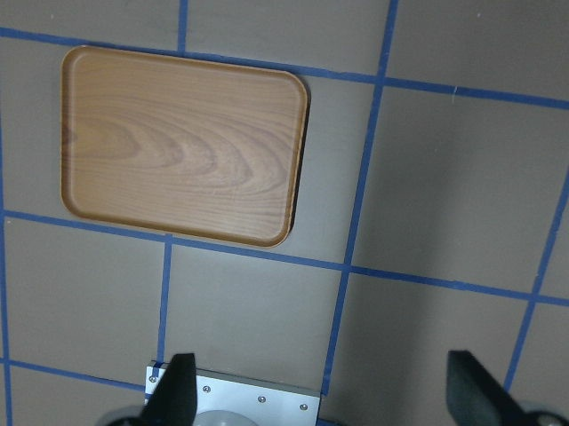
<question>Robot, how far are your fingertips from the tray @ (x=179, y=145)?
[A] 25.9 cm [B] 16.1 cm [C] 41.6 cm [D] 66.8 cm</question>
<answer>[C] 41.6 cm</answer>
